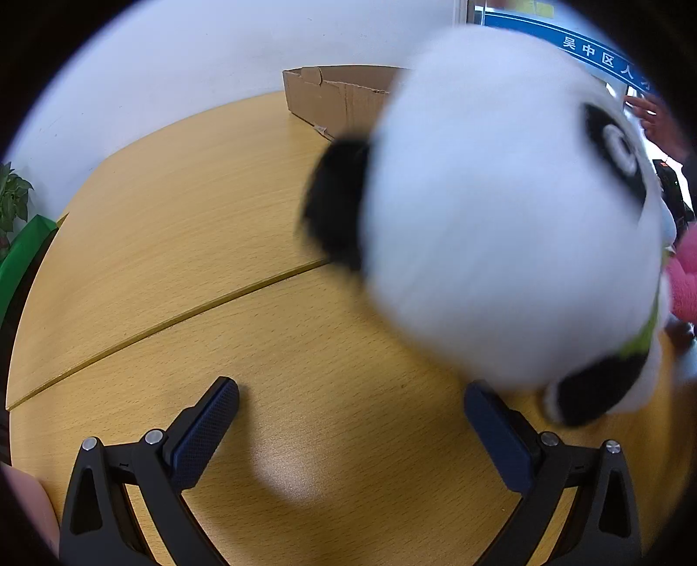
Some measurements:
Question: Please report the distance between the lens and the point at (209, 353). Measure in m. Roughly is fine. Use a full sentence.
Answer: The distance from the camera to the point at (209, 353) is 0.13 m.

Question: whether the point at (275, 129) is farther from the viewer than the point at (365, 489)
(Y/N)
Answer: Y

Question: does the point at (488, 488) sit further than 0.05 m away from the lens
(Y/N)
Answer: Y

